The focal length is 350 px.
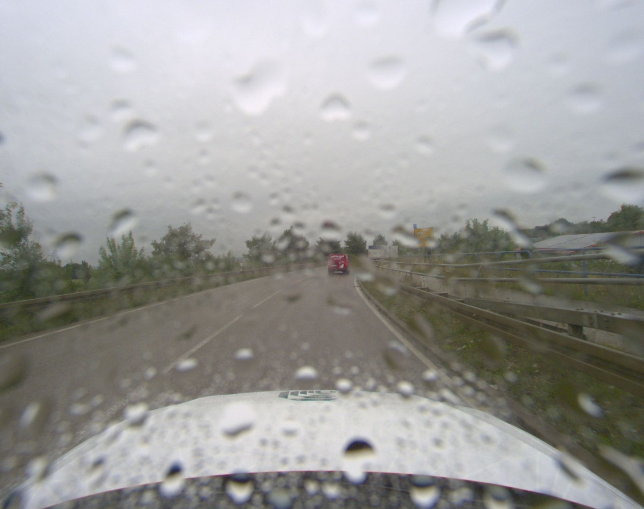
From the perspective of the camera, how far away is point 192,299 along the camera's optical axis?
13.4 metres

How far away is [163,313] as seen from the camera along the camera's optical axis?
9.95 meters

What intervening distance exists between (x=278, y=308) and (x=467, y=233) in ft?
95.0

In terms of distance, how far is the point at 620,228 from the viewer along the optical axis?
70.2m

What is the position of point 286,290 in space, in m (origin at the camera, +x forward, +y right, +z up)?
(17.25, -1.81, -1.73)

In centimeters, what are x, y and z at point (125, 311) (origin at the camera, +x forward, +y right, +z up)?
(1042, -603, -172)

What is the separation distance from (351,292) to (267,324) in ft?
26.6

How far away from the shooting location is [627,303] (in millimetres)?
7477

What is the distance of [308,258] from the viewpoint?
5782cm

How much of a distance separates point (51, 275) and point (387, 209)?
211ft

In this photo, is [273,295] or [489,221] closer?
[273,295]

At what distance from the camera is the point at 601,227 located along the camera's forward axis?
65.1 m

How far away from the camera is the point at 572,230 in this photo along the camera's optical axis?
71.0 metres

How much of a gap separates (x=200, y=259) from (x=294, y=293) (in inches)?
507

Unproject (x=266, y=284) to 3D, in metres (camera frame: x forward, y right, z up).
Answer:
(20.38, -3.29, -1.75)

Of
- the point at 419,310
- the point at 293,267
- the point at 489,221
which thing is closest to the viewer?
the point at 419,310

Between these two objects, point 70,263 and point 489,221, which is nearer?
point 70,263

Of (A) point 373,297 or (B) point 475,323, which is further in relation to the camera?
(A) point 373,297

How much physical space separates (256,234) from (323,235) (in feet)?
109

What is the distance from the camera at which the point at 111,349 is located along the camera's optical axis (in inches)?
230

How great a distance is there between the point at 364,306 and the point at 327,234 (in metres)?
66.5

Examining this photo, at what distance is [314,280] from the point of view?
24.0 meters

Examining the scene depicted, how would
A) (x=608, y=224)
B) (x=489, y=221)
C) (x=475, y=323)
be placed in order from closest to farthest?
(x=475, y=323) < (x=489, y=221) < (x=608, y=224)
